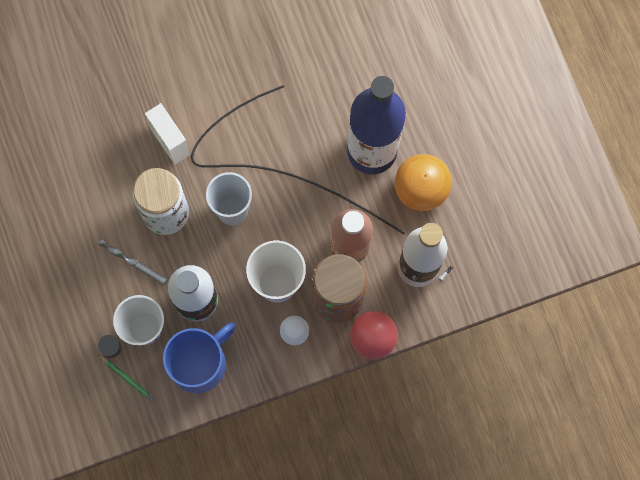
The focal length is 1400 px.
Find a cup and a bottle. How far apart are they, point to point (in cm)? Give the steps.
Cup: pixel (229, 197), depth: about 207.8 cm
Bottle: pixel (422, 255), depth: about 189.2 cm
Offset across the image: about 28.7 cm
Depth offset = 207.8 - 189.2 = 18.6 cm
Distance = sqrt(offset across the image^2 + depth offset^2) = sqrt(28.7^2 + 18.6^2) = 34.2 cm
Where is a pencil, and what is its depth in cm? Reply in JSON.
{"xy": [127, 379], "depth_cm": 201.7}
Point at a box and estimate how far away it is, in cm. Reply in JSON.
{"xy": [167, 133], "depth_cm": 201.9}
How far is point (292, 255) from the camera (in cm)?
198.9
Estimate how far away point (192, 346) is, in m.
2.031
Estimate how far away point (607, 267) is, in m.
2.064
